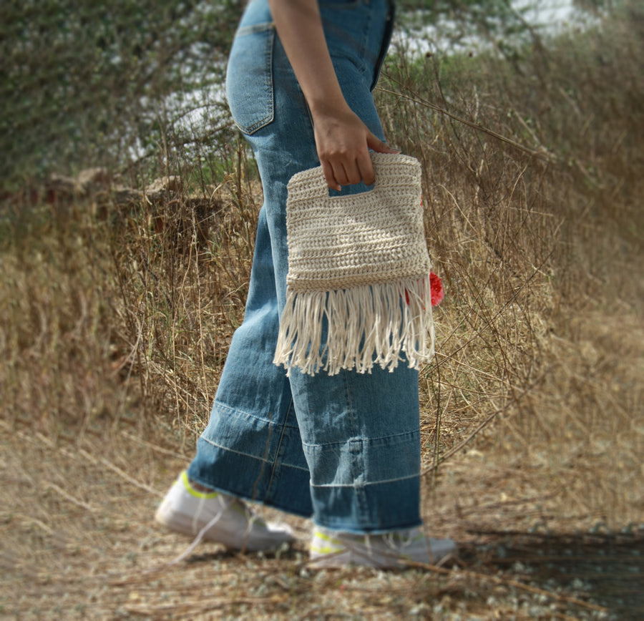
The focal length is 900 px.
Question: Find the distance between the fringe on bag @ column 356, row 327 and the camera. Reply in plain English.
Answer: It's about 1.3m away.

Question: How far does the white sneaker @ column 376, row 549 lie from the point of view of this shot? Reply in plain English.
Answer: I'd estimate 1.9m.

Question: What's the camera's distance to the crochet handbag @ column 357, row 272? Reply in plain English.
Answer: About 1.3m from the camera.

Question: Depth to the spot at pixel column 461, row 379, please. Reply in plain English.
Answer: Estimated at 1.6m.

Question: What's the camera depth reading for the spot at pixel column 488, row 243? Reply in plain English.
Answer: 1.6m from the camera.

Question: Tell me the distance between the white sneaker @ column 376, row 549 and the fringe on bag @ column 356, row 327. Reply in plain English.
Answer: 0.7m or so.

Question: Tell me the depth offset from the spot at pixel column 325, row 359 to the spot at pixel column 301, row 486. Reply in plain English.
Answer: Roughly 0.3m.

